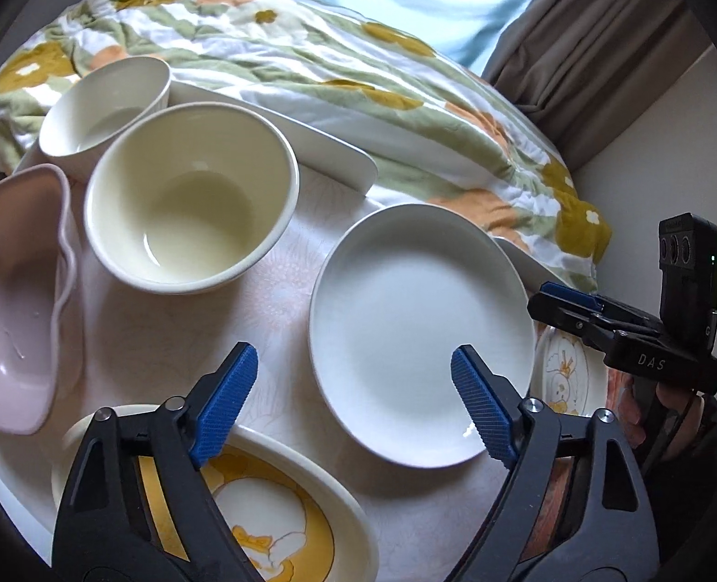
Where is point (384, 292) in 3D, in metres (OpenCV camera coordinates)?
(0.019, 0.001, 0.209)

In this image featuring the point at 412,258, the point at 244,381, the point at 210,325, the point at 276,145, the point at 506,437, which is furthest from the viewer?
the point at 412,258

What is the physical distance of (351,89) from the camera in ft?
1.38

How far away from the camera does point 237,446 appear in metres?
0.13

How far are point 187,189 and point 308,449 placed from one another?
188mm

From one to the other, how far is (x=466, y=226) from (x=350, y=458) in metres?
0.19

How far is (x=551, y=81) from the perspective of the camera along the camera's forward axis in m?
0.68

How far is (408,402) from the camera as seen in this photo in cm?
19.3

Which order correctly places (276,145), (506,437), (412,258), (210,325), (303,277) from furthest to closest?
1. (412,258)
2. (303,277)
3. (210,325)
4. (276,145)
5. (506,437)

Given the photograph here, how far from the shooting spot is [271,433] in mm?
154

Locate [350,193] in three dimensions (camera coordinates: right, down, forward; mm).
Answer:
(-6, -76, 215)

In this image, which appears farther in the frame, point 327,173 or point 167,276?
point 327,173

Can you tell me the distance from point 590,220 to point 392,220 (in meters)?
0.75

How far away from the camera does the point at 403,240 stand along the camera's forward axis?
0.694 feet

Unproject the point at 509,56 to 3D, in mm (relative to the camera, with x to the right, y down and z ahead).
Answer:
(637, -958, 742)

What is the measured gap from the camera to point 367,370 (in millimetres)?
188

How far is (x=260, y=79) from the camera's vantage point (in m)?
0.45

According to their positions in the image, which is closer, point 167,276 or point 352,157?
point 167,276

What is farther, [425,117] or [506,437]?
[425,117]

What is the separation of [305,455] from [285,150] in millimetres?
182

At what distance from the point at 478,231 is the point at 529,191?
585 mm

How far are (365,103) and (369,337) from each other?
0.43 m

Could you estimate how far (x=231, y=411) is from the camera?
89 mm
